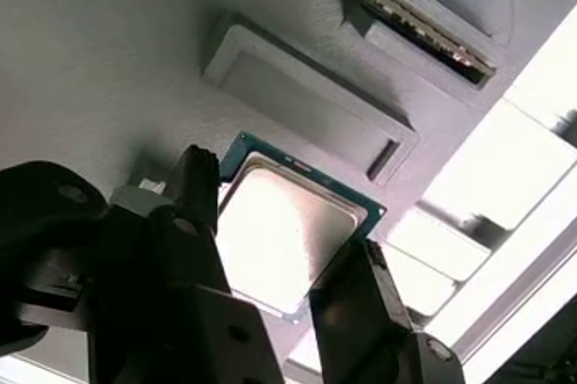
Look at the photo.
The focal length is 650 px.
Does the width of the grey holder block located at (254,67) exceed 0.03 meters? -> No
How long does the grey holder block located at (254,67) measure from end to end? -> 0.057 meters
